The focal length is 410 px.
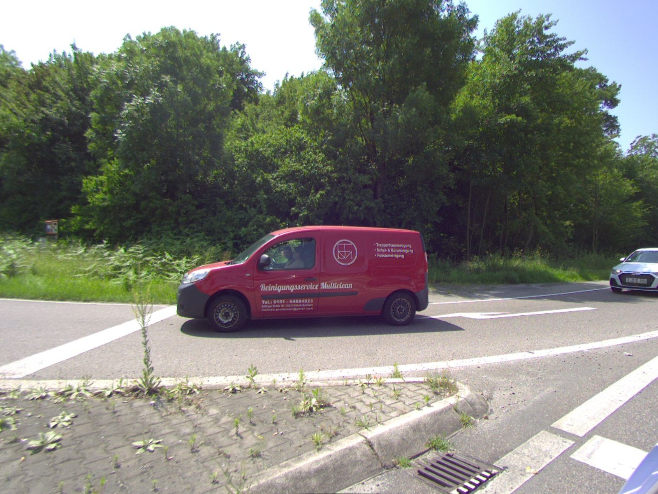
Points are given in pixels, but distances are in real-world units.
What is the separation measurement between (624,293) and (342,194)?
32.1 ft

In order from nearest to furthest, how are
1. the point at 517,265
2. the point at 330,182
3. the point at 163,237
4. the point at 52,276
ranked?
the point at 52,276, the point at 163,237, the point at 330,182, the point at 517,265

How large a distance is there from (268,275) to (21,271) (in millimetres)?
10374

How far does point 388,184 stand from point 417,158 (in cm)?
183

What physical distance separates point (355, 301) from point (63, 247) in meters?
15.2

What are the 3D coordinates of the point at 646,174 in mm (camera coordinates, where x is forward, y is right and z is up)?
(45627, 36493, 7959)

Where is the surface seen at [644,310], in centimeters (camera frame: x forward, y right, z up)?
(906, 715, -138)

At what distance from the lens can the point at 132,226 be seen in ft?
52.3

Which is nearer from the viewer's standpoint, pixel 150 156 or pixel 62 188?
pixel 150 156

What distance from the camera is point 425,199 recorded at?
17.8m

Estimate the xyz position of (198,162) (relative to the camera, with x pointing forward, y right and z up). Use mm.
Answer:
(16706, -5304, 3306)

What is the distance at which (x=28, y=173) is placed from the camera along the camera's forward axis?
2278cm

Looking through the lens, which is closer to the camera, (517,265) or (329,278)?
(329,278)

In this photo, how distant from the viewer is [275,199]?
16.0m

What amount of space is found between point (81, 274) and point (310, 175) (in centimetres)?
832

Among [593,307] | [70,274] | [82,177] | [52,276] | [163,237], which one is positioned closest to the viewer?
[593,307]

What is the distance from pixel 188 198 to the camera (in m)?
17.1

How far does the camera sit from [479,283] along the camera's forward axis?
14700 mm

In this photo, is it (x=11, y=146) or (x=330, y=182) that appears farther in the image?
(x=11, y=146)

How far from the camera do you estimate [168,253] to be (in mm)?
12345

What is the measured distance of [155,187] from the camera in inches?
611

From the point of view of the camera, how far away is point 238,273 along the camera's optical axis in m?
6.76

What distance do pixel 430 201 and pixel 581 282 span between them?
6669mm
